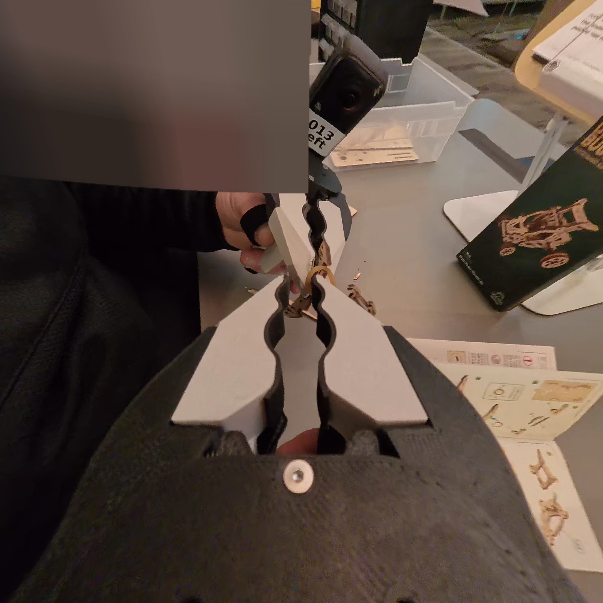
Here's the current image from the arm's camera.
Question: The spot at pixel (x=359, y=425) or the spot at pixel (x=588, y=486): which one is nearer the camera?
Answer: The spot at pixel (x=359, y=425) is closer to the camera.

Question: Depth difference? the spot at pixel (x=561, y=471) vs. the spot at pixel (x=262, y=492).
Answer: 0.176 m behind.

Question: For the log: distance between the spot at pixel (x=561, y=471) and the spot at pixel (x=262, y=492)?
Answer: ~0.316 m

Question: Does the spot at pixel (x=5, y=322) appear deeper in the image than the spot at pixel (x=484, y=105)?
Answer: no

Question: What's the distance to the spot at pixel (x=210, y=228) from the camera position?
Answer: Maybe 0.274 m.

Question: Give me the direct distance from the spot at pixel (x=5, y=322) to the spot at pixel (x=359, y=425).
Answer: Roughly 0.200 m.

